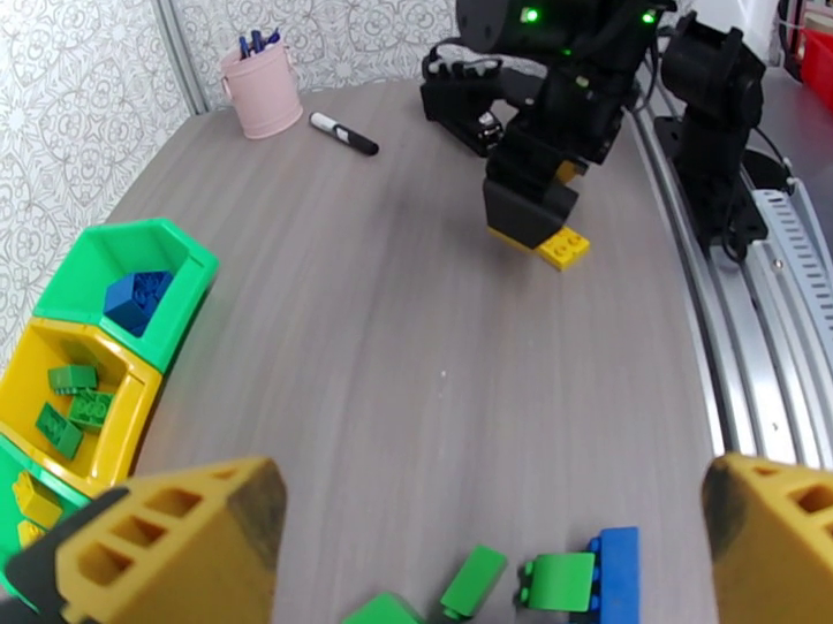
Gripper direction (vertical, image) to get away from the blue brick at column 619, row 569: up.
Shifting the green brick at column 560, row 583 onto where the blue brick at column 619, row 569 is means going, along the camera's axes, 1 inch to the right, 0 inches up and 0 inches back.
